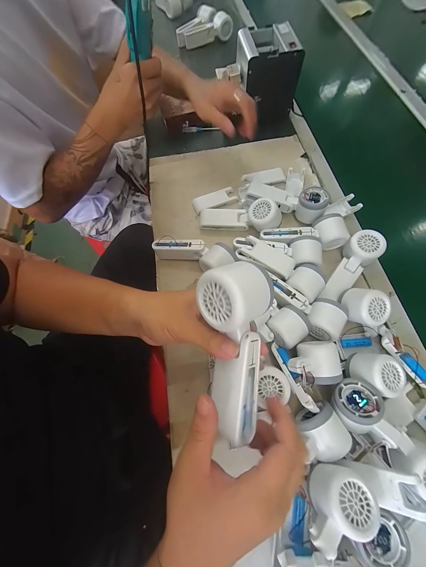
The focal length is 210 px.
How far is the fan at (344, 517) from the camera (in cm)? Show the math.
Edge pixels: (333, 464), (333, 560)
Physical span ~ 11.0 cm
Span in the image = 560 - 464 = 96 px
Distance from the camera = focal length * physical span / span in the image = 210 * 11.0 / 96 = 24.1 cm
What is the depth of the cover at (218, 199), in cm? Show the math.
Edge pixels: (194, 210), (236, 195)
Physical span ~ 10.3 cm
Span in the image = sqrt((236 - 194)**2 + (210 - 195)**2) = 45 px
Distance from the camera = focal length * physical span / span in the image = 210 * 10.3 / 45 = 48.1 cm
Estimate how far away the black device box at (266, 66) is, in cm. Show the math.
Edge pixels: (270, 25), (270, 122)
Physical span ~ 24.9 cm
Span in the image = 122 - 25 = 97 px
Distance from the camera = focal length * physical span / span in the image = 210 * 24.9 / 97 = 53.9 cm
